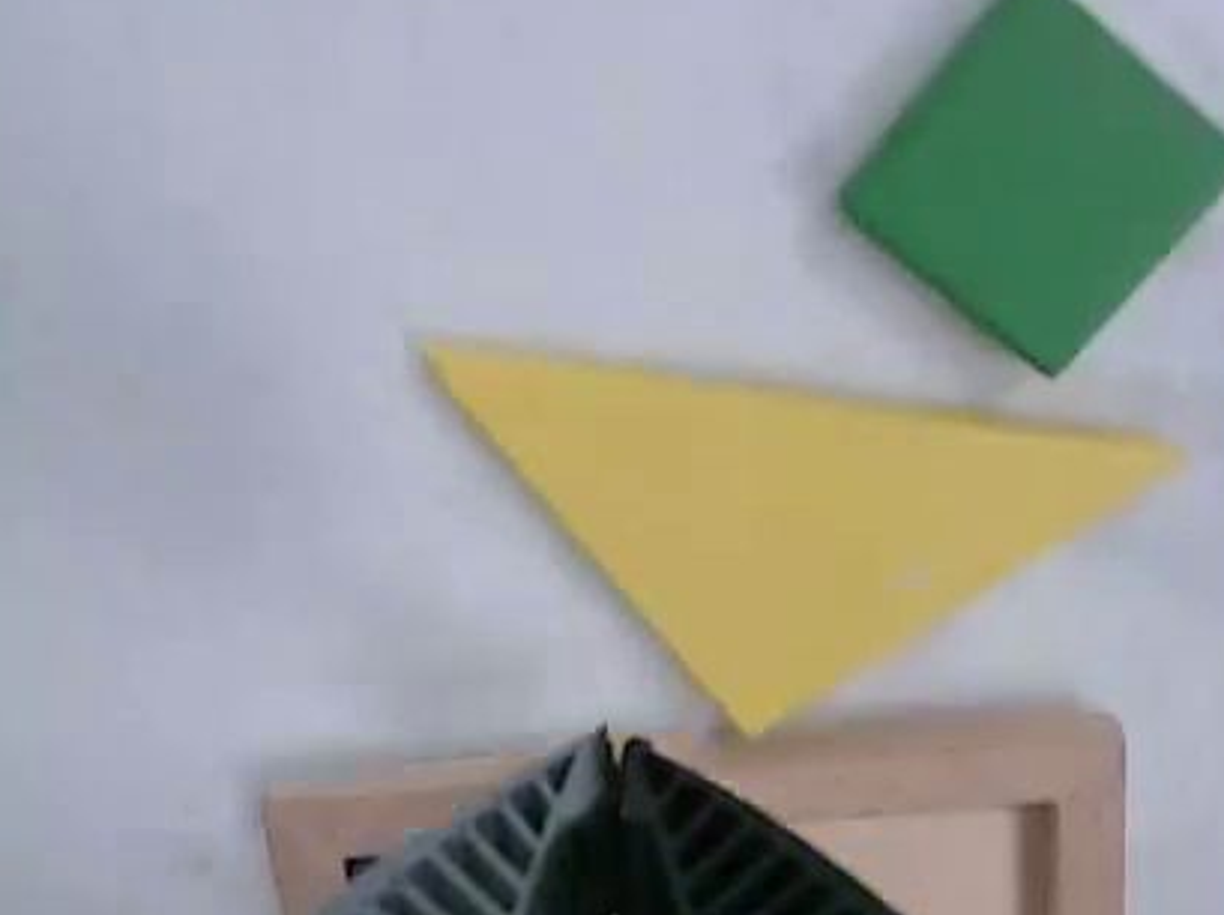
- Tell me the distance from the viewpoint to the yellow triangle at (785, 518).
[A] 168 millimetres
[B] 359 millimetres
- A
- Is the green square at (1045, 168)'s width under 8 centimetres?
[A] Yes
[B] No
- A
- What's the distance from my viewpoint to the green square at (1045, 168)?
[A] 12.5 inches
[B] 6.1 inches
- B
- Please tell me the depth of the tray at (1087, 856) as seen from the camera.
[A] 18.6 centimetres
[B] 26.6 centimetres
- A
